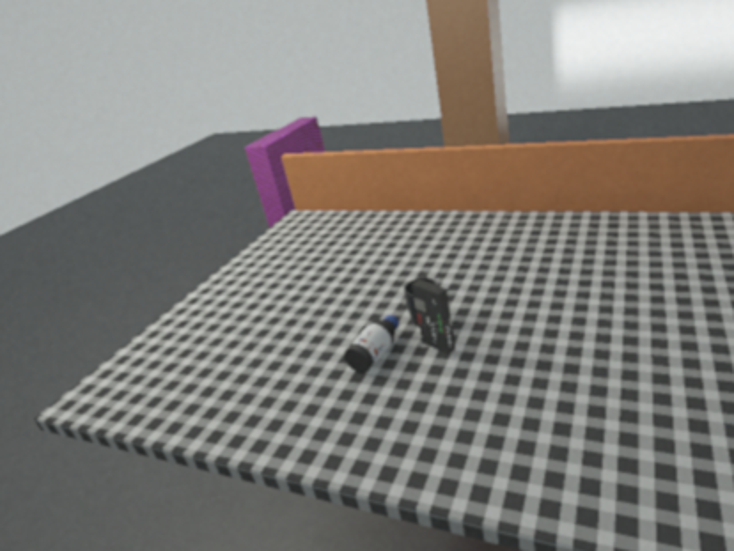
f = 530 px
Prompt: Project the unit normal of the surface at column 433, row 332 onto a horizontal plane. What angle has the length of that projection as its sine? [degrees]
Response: 90

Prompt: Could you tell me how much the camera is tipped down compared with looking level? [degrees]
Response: 29

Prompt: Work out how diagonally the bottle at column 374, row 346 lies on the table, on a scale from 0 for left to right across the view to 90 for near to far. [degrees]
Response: 56

